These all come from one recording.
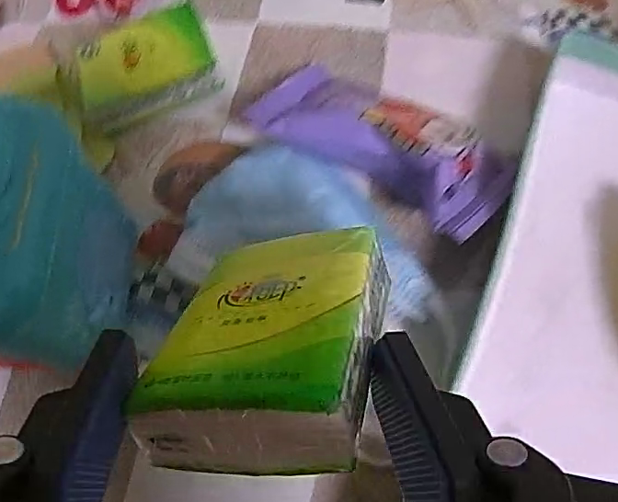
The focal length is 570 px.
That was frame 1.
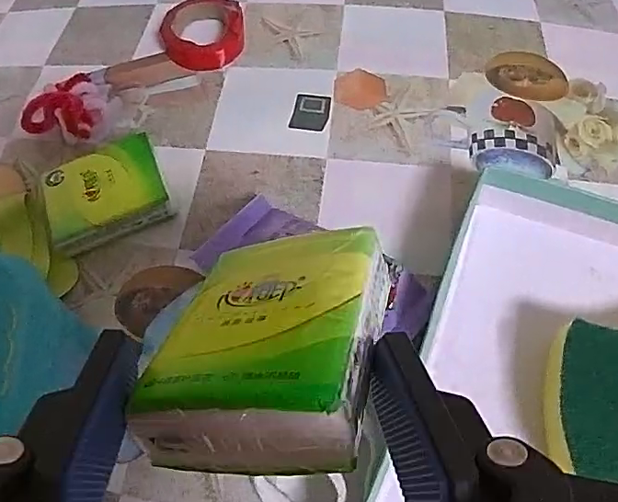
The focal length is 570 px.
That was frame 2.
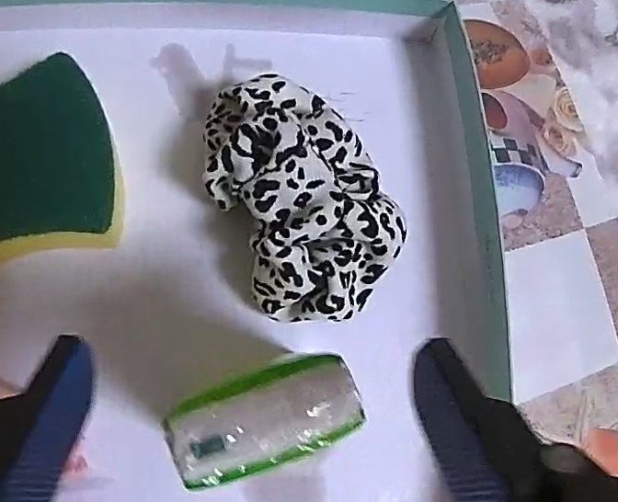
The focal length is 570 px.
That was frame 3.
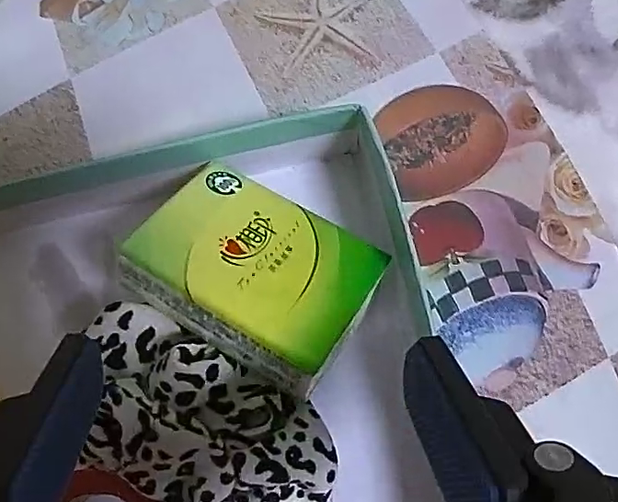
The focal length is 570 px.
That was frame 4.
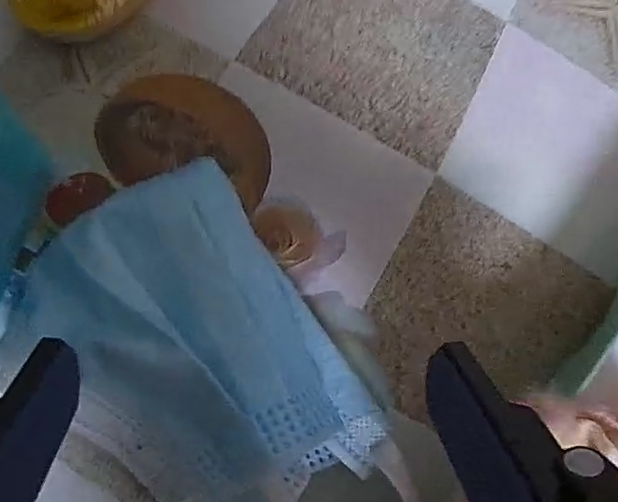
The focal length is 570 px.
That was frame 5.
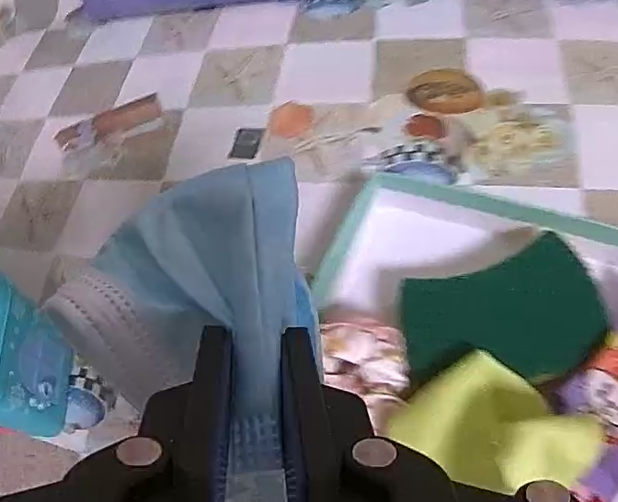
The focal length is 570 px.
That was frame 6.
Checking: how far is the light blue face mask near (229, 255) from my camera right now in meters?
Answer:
0.132
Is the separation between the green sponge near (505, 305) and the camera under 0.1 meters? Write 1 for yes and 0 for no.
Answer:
0
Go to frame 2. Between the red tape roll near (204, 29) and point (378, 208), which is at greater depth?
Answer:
red tape roll near (204, 29)
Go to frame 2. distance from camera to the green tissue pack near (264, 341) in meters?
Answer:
0.112
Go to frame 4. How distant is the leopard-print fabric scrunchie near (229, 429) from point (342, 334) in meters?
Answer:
0.038
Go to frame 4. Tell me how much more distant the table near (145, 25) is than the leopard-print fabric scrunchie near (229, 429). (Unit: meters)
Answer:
0.067
